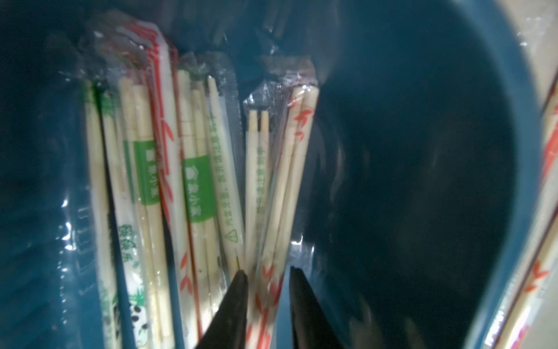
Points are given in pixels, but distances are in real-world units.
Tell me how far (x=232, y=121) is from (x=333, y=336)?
8.5 cm

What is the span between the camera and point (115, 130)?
0.085 metres

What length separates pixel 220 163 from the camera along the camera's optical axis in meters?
0.091

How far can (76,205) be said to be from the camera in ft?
0.310

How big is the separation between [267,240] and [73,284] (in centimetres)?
10.4

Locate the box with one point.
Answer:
[483,120]

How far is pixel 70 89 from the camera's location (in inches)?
3.17

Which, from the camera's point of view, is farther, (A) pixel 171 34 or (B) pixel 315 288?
(B) pixel 315 288

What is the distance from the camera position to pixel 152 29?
68 mm

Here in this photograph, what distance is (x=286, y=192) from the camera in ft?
0.304

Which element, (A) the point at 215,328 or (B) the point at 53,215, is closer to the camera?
(A) the point at 215,328

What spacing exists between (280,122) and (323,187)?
0.127 ft

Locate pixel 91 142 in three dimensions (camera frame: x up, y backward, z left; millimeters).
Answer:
(11, -86, 80)

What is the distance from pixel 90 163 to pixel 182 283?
6.6cm

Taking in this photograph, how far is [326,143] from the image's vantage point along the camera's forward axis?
0.096m

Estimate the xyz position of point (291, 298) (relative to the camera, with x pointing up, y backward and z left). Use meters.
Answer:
(-0.052, -0.086, -0.008)

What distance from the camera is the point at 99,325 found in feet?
0.357

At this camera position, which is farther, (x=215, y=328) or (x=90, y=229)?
(x=90, y=229)
